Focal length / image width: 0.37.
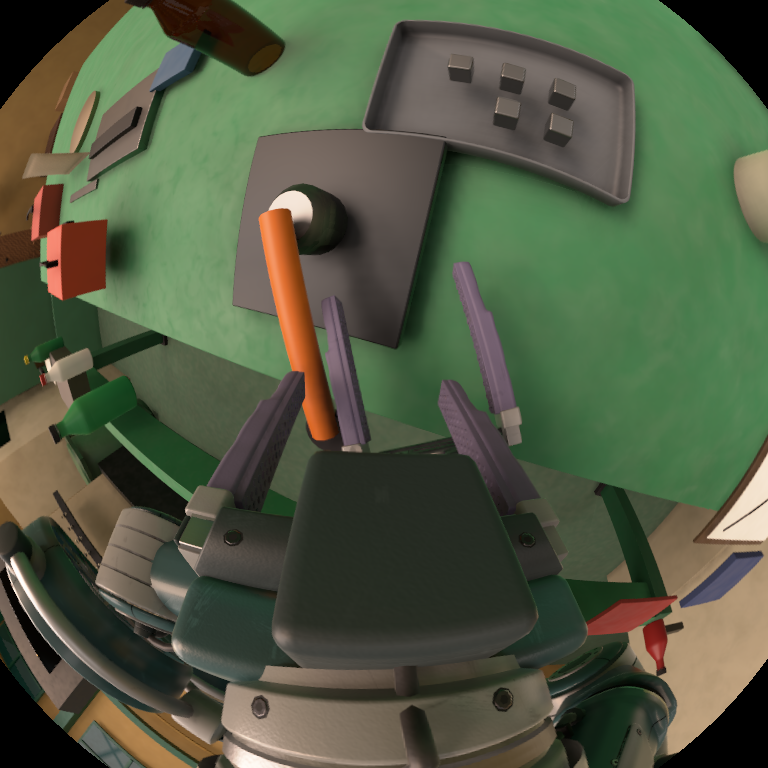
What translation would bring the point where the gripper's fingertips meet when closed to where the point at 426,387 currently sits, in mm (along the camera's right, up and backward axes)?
(46, -1, -93)

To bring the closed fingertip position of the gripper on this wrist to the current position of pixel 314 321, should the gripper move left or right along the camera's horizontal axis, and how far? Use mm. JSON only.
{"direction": "left", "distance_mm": 54}

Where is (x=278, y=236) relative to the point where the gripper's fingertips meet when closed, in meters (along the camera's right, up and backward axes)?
(-0.059, 0.093, 0.018)

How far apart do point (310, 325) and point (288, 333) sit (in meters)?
0.015

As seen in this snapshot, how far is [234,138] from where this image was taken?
206mm

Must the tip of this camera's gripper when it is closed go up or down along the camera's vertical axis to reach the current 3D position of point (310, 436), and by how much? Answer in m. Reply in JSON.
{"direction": "down", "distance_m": 0.038}

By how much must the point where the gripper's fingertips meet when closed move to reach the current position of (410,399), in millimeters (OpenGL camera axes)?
(32, -12, -102)

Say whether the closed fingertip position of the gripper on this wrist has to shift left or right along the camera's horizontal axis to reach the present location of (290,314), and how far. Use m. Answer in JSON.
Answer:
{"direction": "left", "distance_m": 0.052}

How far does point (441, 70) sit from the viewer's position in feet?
0.445

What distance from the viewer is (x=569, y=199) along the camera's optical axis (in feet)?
0.531

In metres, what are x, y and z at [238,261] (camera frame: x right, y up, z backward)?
(-0.144, 0.121, -0.238)

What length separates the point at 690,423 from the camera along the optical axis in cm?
18.4

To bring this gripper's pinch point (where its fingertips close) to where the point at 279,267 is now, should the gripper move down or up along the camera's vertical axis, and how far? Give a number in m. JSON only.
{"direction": "up", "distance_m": 0.074}

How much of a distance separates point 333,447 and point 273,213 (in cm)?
17.1

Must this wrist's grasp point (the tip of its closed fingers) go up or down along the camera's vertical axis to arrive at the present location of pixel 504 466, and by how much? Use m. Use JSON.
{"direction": "down", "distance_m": 0.028}

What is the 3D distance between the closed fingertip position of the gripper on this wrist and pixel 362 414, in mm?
23

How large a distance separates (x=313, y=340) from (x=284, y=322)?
2.2 centimetres

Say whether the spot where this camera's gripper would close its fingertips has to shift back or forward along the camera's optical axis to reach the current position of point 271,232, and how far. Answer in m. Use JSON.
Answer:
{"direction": "back", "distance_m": 0.019}

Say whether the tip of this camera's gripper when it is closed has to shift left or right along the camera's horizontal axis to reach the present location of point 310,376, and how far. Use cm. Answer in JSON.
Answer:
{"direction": "left", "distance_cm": 4.2}

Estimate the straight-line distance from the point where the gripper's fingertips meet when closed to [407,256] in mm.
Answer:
106
